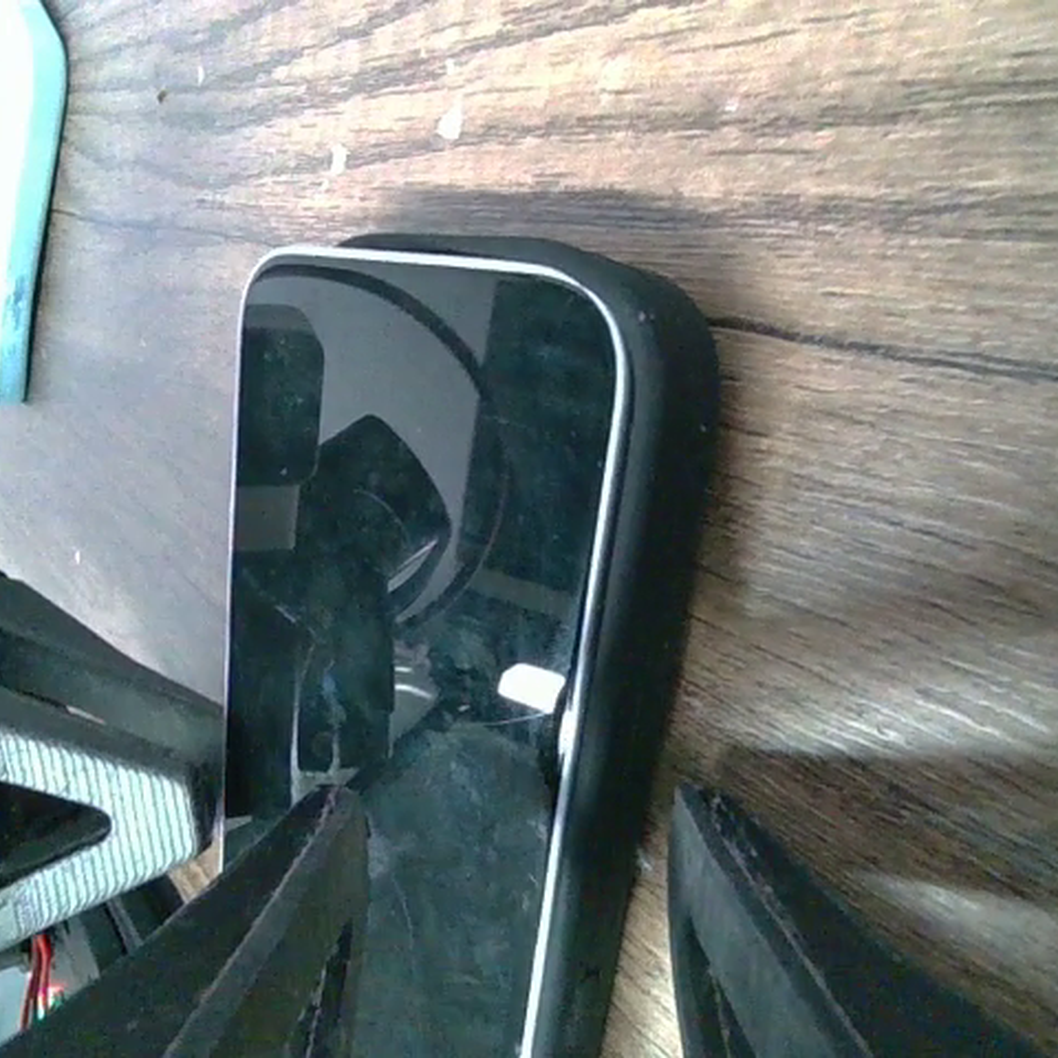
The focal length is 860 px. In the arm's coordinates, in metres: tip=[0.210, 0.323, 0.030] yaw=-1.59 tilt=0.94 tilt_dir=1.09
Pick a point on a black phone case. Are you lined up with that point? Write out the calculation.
Black phone case: at (673, 386)
Going straight down, the gripper lands at: (543, 831)
Offset right in the picture: about 0.016 m
Offset up in the picture: about 0.048 m
Picture right, in the arm's axes = (cos(yaw), sin(yaw)) = (cos(-1.59), sin(-1.59)) = (-0.019, -1.000)
Picture up, in the arm's axes = (-sin(yaw), cos(yaw)) = (1.000, -0.019)
Move = offset right * picture right + offset up * picture up = 0.016 * (-0.019, -1.000) + 0.048 * (1.000, -0.019) = (0.048, -0.017) m
Goal = tip + move = (0.210, 0.323) + (0.048, -0.017) = (0.258, 0.306) m
Length of the move = sqrt(0.048^2 + (-0.017)^2) = 0.051 m
Lined up (within 0.02 m)? 0.051 >= 0.02, so no
